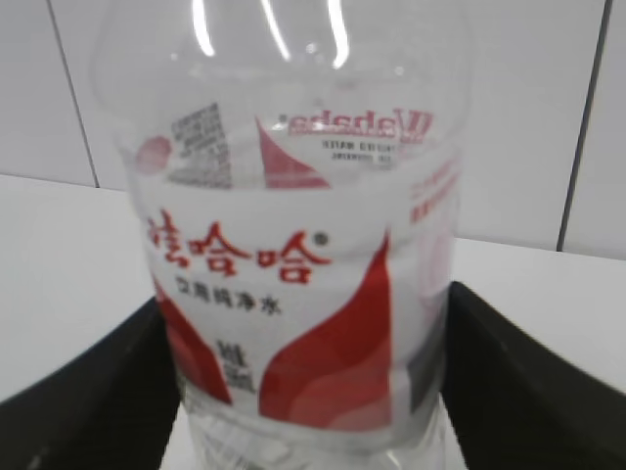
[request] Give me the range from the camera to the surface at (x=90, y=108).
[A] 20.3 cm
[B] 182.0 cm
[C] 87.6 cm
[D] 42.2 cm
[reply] D
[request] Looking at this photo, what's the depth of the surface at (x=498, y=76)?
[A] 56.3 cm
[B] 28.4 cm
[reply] B
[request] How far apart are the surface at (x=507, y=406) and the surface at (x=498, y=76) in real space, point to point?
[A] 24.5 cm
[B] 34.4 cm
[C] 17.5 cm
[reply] A
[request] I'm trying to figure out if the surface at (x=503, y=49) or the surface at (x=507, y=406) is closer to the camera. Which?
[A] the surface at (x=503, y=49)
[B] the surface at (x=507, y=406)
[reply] B
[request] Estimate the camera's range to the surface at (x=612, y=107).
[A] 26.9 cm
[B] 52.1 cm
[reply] A
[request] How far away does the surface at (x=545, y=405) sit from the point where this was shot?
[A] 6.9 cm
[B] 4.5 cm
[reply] A
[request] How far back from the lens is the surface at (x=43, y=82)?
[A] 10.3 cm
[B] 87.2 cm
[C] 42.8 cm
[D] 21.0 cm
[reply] C
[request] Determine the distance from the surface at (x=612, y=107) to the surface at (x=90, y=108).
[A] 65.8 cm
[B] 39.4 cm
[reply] B
